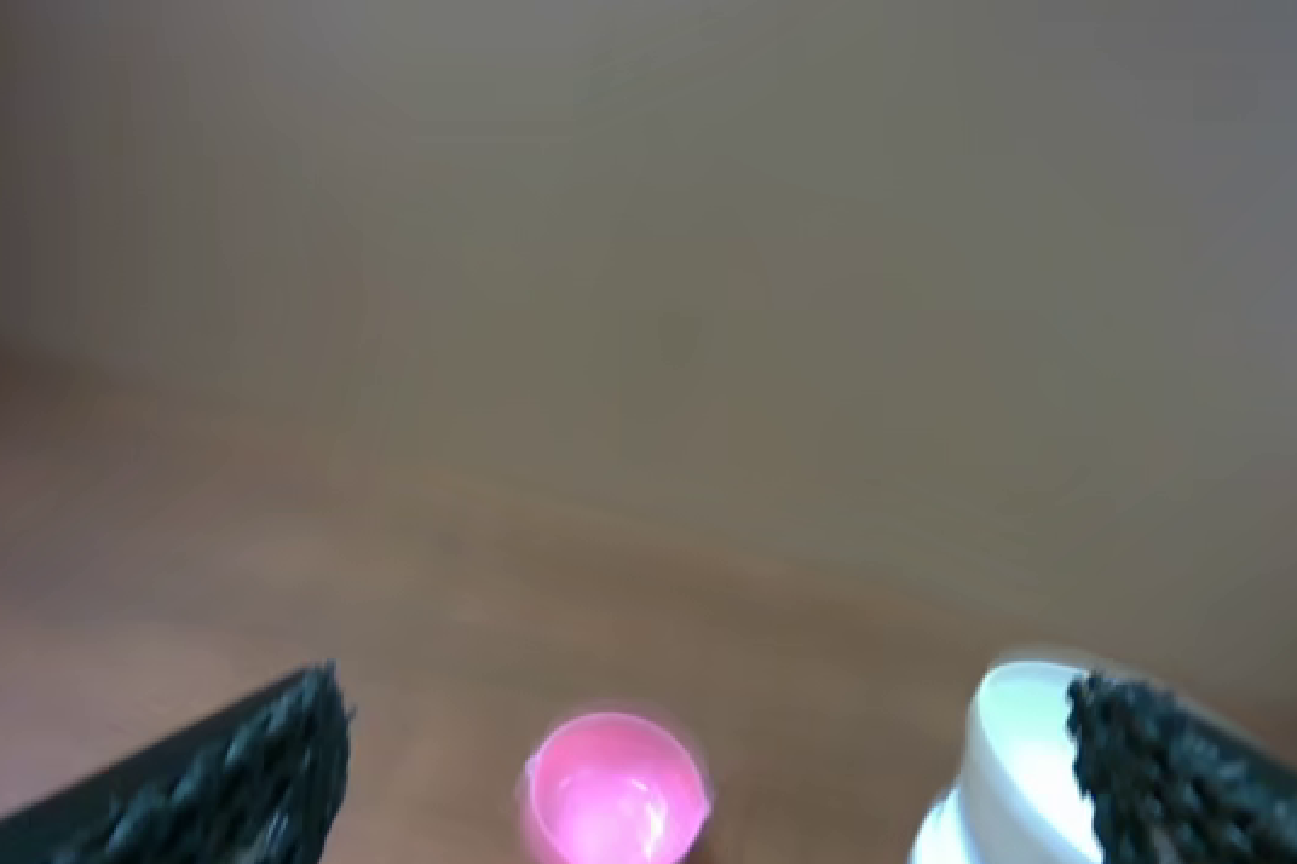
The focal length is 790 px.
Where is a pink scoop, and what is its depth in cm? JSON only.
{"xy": [618, 802], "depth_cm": 34.7}
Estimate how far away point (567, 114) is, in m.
0.550
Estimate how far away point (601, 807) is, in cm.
34.2
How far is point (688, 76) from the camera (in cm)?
54.2
